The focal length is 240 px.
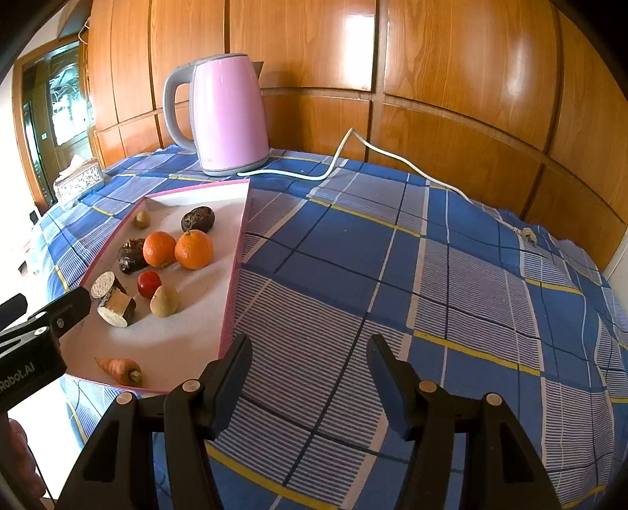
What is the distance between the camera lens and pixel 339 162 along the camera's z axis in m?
0.46

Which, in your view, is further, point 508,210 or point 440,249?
point 508,210

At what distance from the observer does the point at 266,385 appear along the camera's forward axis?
6.13 inches

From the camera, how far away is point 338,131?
0.46 metres

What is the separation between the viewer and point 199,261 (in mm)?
221

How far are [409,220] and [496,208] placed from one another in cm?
28.2

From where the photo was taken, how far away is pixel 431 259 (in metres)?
0.26

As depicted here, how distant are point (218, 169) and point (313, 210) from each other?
0.735ft

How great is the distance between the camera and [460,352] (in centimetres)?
17.6

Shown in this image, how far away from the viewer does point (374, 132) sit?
0.44m

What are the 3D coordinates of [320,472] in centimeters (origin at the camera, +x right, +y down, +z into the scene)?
(0.8, 12.2, 11.2)

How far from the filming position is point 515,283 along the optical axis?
238mm

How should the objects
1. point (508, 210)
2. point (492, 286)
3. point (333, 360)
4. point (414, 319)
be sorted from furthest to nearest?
point (508, 210)
point (492, 286)
point (414, 319)
point (333, 360)

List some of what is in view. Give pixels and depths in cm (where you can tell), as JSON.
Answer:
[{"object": "pale yellow fruit", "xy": [164, 301], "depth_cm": 17.5}, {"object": "carrot", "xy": [120, 369], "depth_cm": 12.5}, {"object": "pink-rimmed shallow tray", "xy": [234, 250]}, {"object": "small red fruit", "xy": [148, 284], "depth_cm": 19.0}, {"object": "pink electric kettle", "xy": [226, 114], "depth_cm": 34.0}]

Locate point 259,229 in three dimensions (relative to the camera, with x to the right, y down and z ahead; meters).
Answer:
(-0.059, -0.053, 0.284)

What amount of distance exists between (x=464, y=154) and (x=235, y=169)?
0.46m

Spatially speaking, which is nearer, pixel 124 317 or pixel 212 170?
pixel 124 317

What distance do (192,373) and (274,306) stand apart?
90mm
